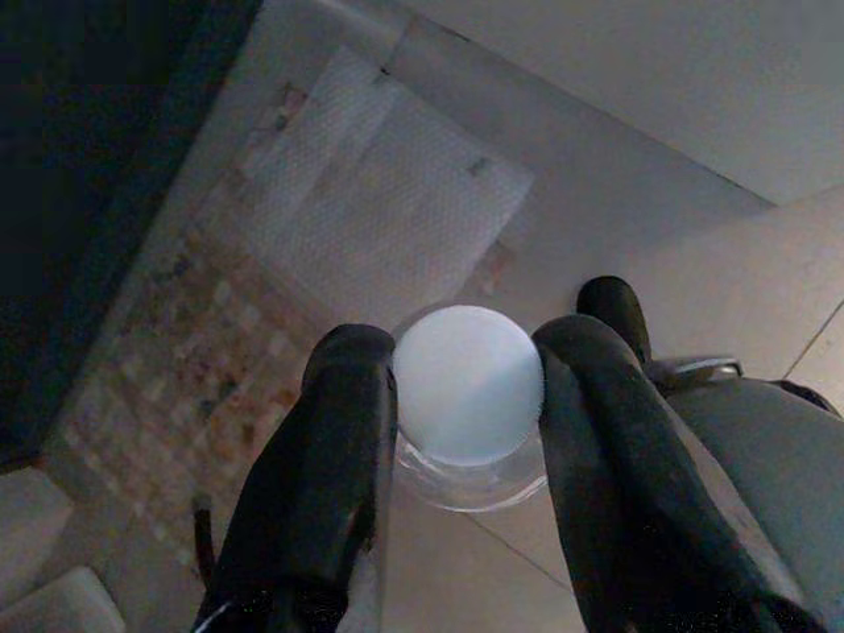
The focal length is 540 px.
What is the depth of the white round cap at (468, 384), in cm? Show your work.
True size ≈ 2.8 cm
Endpoints: (468, 306), (468, 464)
Size in the image = 464 - 306 = 158 px
Depth = focal length × true size / size in the image = 540 × 2.8 / 158 = 9.6 cm
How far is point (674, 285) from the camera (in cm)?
57.1
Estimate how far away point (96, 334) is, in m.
0.769
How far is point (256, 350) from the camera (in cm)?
70.1
